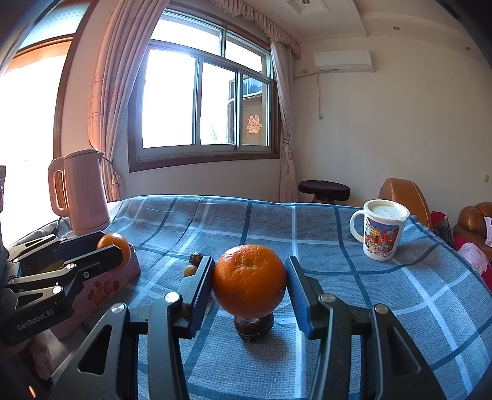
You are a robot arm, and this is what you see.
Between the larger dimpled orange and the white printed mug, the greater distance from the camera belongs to the white printed mug.
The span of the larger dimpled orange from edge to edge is 42 millimeters.
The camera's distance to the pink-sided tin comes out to 187 millimeters.
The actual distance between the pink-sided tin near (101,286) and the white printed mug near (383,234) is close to 453 millimeters.
